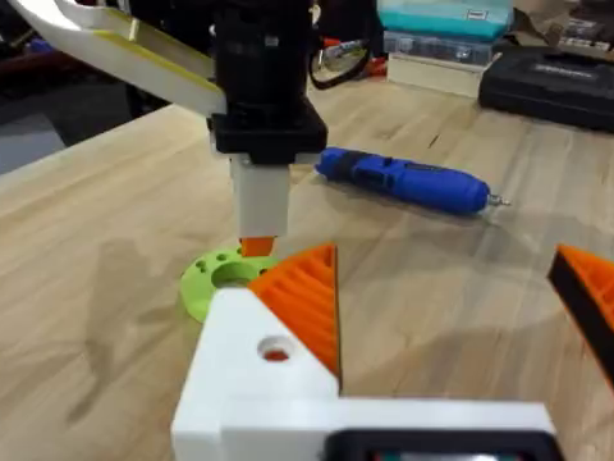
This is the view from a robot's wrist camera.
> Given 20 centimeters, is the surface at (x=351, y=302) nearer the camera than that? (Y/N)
N.
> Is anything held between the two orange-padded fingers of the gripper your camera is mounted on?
No, nothing
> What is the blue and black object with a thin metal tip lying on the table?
A handheld power tool
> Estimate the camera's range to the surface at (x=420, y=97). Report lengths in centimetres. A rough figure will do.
82
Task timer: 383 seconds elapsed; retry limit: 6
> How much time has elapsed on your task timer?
The task timer shows 383 seconds elapsed.
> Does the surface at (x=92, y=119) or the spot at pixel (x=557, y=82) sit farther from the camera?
surface at (x=92, y=119)
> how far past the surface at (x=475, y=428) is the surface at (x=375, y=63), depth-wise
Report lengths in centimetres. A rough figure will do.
85
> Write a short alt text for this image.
A wrist-camera view of orange-padded gripper fingers over a wooden workbench, with another robot arm reaching toward a green ring-shaped part.
